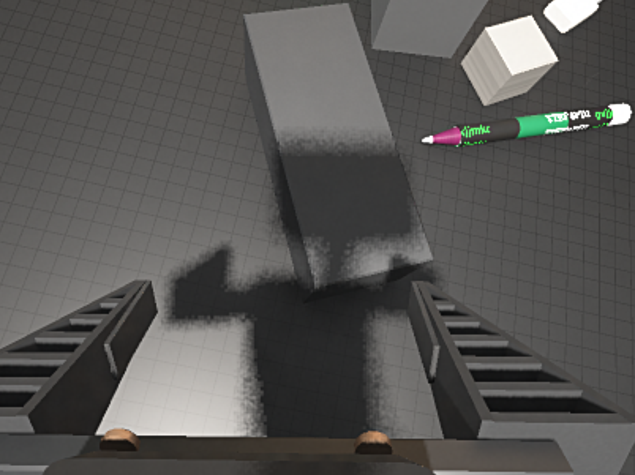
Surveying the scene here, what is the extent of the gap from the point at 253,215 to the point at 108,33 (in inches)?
4.66

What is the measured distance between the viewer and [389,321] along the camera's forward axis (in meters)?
0.192

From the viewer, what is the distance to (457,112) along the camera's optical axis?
0.229 meters

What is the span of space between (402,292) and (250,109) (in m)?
0.115

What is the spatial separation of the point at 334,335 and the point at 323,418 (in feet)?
0.114

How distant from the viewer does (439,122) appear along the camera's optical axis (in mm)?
226

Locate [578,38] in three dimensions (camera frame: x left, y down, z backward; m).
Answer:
(-0.154, -0.117, -0.256)

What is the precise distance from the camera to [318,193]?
15.8 cm

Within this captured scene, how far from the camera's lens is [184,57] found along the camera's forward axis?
215mm

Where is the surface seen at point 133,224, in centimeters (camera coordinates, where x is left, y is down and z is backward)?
(8.2, -0.5, -18.8)

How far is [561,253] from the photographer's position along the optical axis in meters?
0.214

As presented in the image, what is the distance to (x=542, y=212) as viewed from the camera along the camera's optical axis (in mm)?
219

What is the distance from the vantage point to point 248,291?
0.613 ft
